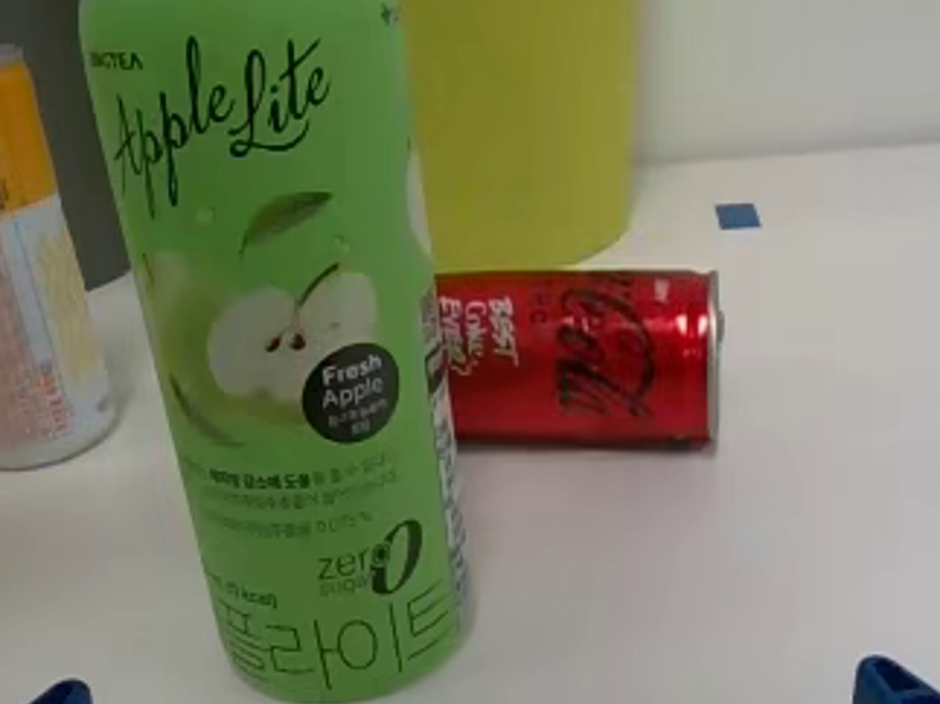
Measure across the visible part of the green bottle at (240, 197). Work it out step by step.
True size ≈ 5.9 cm
Opposite edges: (122, 218), (417, 166)
Size in the image = √((417 − 122)² + (218 − 166)²) = 300 px
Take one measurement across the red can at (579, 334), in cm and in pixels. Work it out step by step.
True size ≈ 5.3 cm
Opposite edges: (579, 272), (579, 443)
Size in the image = 443 − 272 = 171 px
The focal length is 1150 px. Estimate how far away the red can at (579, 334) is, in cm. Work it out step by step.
Depth = focal length × true size / size in the image = 1150 × 5.3 / 171 = 35.6 cm
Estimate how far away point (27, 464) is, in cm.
38.7
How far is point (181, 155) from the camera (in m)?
0.209
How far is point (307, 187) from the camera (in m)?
0.213
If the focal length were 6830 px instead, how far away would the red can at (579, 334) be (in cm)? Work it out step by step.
Depth = focal length × true size / size in the image = 6830 × 5.3 / 171 = 211.7 cm
